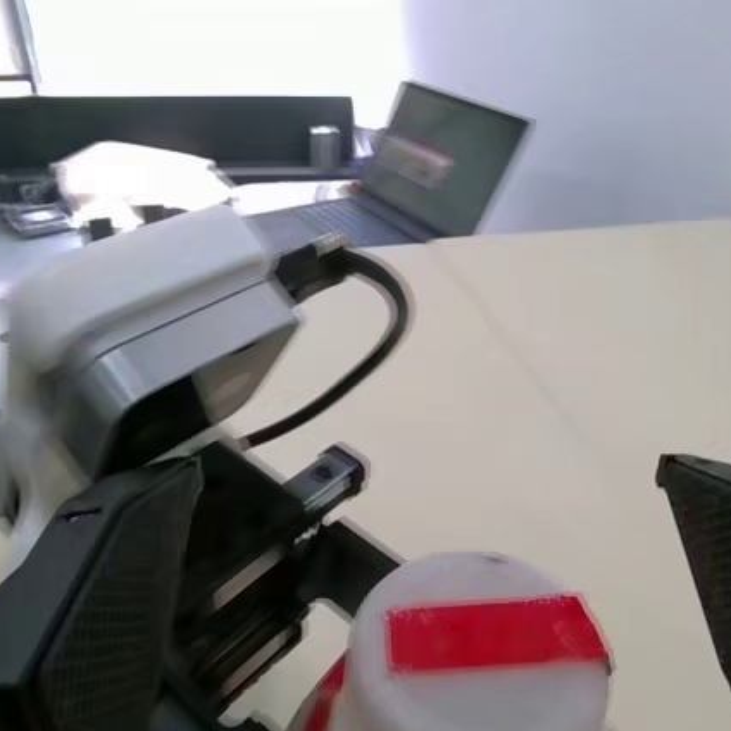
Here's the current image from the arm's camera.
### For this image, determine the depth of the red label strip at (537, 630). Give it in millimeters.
104 mm, roughly.

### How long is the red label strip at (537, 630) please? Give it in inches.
I'd put the red label strip at (537, 630) at 1.3 in.

